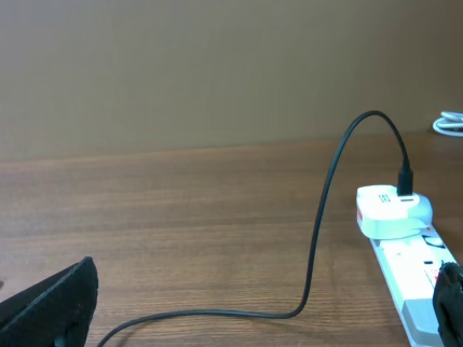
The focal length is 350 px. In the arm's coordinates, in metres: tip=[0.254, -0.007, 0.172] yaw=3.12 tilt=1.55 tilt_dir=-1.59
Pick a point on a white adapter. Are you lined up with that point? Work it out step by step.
White adapter: at (390, 209)
Spot straight below the gripper: below the image
Offset right in the image ≈ 0.107 m
Offset up in the image ≈ 0.207 m
Image right, in the arm's axes = (cos(yaw), sin(yaw)) = (cos(3.12), sin(3.12)) = (-1.000, 0.022)
Image up, in the arm's axes = (-sin(yaw), cos(yaw)) = (-0.022, -1.000)
Move = offset right × image right + offset up × image up = 0.107 × (-1.000, 0.022) + 0.207 × (-0.022, -1.000) = (-0.112, -0.205) m
Target = tip + move = (0.254, -0.007) + (-0.112, -0.205) = (0.142, -0.212) m
Length of the move = √((-0.112)² + (-0.205)²) = 0.234 m
Lined up (within 0.02 m)? 0.234 ≥ 0.02, so no
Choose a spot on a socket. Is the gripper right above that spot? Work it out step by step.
Socket: at (416, 272)
Spot straight below the gripper: below the image
Offset right in the image ≈ 0.117 m
Offset up in the image ≈ 0.158 m
Image right, in the arm's axes = (cos(yaw), sin(yaw)) = (cos(3.12), sin(3.12)) = (-1.000, 0.022)
Image up, in the arm's axes = (-sin(yaw), cos(yaw)) = (-0.022, -1.000)
Move = offset right × image right + offset up × image up = 0.117 × (-1.000, 0.022) + 0.158 × (-0.022, -1.000) = (-0.120, -0.155) m
Target = tip + move = (0.254, -0.007) + (-0.120, -0.155) = (0.134, -0.162) m
Length of the move = √((-0.120)² + (-0.155)²) = 0.196 m
Lined up (within 0.02 m)? 0.196 ≥ 0.02, so no
